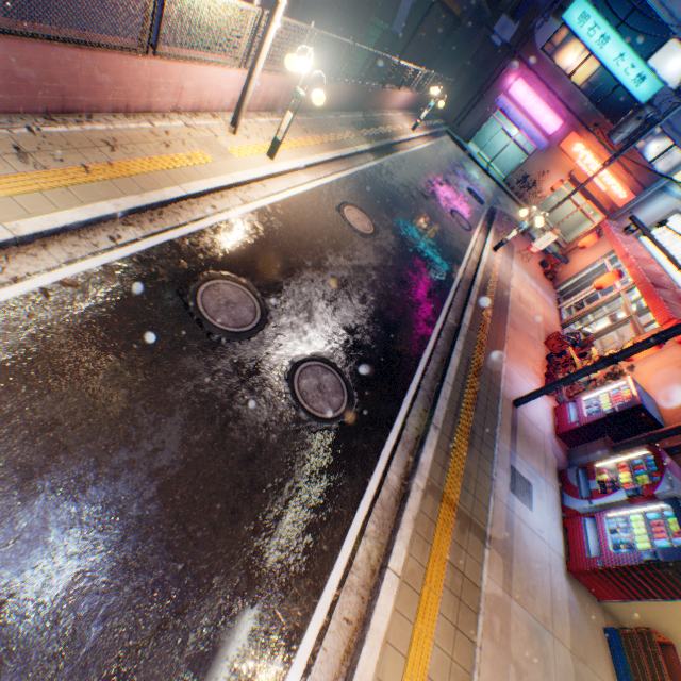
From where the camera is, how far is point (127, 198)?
5363 millimetres

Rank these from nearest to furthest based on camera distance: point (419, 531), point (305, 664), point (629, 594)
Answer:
point (305, 664) < point (419, 531) < point (629, 594)

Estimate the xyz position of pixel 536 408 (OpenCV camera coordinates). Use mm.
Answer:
(5437, 1871, 9430)

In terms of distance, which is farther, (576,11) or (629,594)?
(576,11)

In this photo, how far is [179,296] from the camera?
204 inches

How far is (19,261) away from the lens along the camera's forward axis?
4172 mm

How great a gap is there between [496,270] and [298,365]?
11.4m

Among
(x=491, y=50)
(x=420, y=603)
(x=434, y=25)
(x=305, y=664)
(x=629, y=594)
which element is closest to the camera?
(x=305, y=664)

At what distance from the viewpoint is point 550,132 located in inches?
985

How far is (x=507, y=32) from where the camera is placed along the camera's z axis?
77.9 ft

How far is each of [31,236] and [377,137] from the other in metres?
14.0

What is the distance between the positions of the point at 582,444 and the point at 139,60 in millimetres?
12563

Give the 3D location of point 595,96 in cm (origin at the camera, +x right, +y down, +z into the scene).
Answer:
(1760, -1687, 2352)

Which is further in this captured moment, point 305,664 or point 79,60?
point 79,60

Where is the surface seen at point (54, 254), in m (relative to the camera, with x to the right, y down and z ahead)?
(-3.74, -1.12, 4.45)

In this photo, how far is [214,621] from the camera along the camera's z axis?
3402 millimetres

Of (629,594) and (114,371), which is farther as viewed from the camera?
(629,594)

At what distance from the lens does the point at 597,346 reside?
14078mm

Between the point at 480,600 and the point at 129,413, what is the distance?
553 centimetres

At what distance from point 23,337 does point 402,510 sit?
5.36 metres

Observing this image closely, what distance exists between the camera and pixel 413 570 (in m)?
4.68

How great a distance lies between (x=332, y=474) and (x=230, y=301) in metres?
3.20

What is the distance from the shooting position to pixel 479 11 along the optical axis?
47.2 meters
